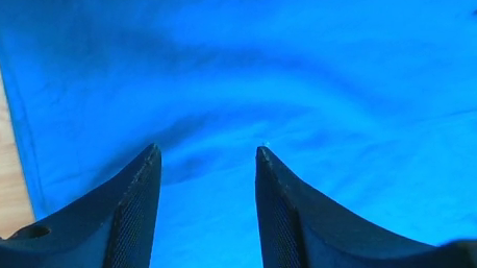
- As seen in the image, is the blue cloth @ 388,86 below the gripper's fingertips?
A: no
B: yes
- A: no
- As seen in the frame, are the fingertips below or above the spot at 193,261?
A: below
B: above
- B: above
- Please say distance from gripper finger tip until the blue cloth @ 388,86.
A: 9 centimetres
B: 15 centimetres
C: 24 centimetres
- B: 15 centimetres
